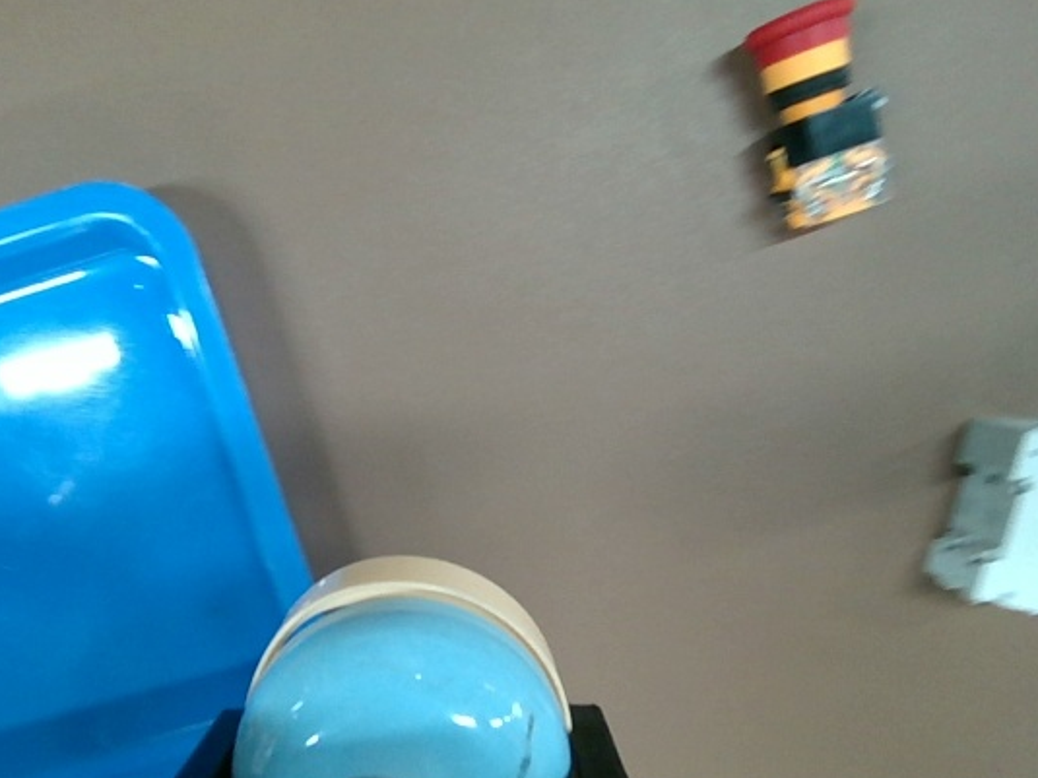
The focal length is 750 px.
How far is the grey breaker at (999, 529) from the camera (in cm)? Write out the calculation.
Actual size ≈ 7.9 cm
Edge pixels: (999, 420), (999, 606)
Apparent size = 606 - 420 = 186 px
Depth = focal length × actual size / apparent size = 750 × 7.9 / 186 = 31.9 cm
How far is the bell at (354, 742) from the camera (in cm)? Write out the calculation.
Actual size ≈ 5.7 cm
Edge pixels: (237, 742), (569, 742)
Apparent size = 569 - 237 = 332 px
Depth = focal length × actual size / apparent size = 750 × 5.7 / 332 = 12.9 cm
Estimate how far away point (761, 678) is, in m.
0.359
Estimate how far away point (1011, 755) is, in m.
0.367
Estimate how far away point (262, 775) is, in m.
0.121
